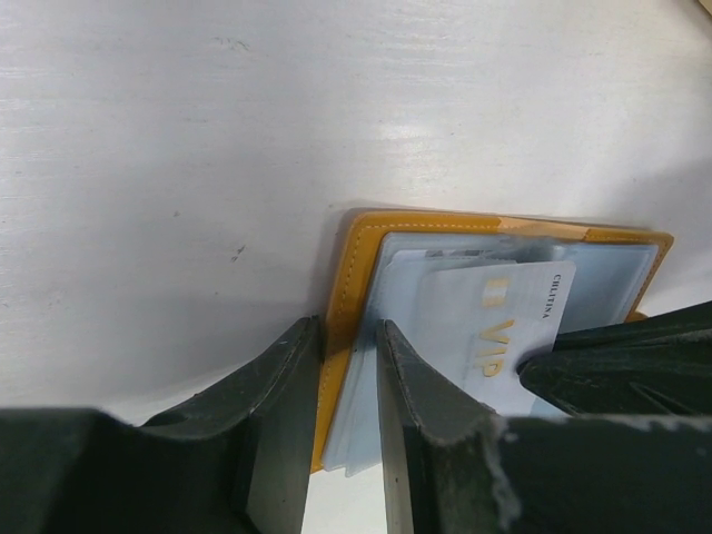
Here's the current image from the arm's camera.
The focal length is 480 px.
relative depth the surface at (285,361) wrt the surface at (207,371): -40 mm
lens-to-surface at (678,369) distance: 147 mm
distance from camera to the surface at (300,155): 122 mm
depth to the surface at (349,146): 126 mm
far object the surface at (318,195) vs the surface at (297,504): The surface at (318,195)
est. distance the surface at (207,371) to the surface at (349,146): 77 mm
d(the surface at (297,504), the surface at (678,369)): 123 mm
